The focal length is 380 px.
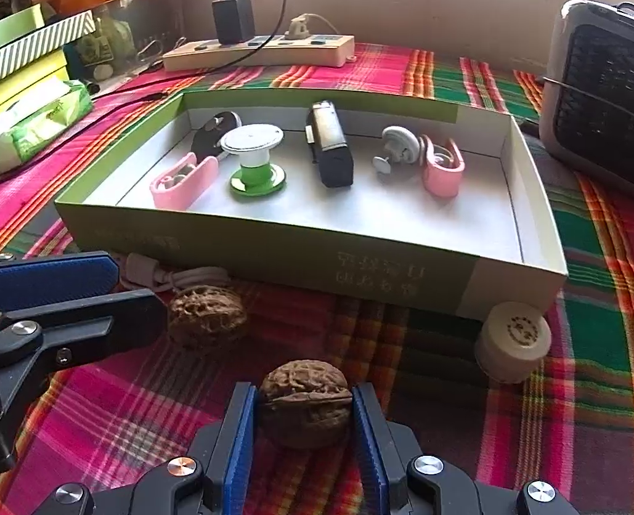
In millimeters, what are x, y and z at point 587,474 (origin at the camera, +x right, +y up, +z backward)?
(101, -75, -95)

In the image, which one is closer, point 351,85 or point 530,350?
point 530,350

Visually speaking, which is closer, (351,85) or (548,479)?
(548,479)

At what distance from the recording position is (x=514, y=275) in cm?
12.3

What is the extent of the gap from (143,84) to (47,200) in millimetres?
257

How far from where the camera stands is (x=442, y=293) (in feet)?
0.458

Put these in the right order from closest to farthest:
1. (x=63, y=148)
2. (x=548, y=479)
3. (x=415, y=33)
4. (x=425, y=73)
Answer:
(x=548, y=479), (x=63, y=148), (x=425, y=73), (x=415, y=33)

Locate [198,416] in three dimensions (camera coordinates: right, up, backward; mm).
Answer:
(-42, -56, -123)

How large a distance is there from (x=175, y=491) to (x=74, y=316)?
0.057m

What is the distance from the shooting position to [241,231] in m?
0.145

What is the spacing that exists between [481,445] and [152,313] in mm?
118

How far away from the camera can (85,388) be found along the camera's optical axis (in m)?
0.130

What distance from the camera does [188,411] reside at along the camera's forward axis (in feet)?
0.407

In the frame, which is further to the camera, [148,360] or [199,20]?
[199,20]

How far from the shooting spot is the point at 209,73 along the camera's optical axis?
0.424 metres

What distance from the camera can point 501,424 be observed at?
115 millimetres

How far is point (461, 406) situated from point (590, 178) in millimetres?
221

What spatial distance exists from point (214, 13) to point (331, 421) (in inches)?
19.49

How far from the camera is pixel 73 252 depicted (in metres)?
0.191

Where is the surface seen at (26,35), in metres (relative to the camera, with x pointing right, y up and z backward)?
(-0.431, 0.360, -0.377)

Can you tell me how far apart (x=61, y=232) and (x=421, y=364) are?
0.227m

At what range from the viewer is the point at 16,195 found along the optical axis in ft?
0.846

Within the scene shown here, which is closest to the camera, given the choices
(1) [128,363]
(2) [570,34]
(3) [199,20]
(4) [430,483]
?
(4) [430,483]
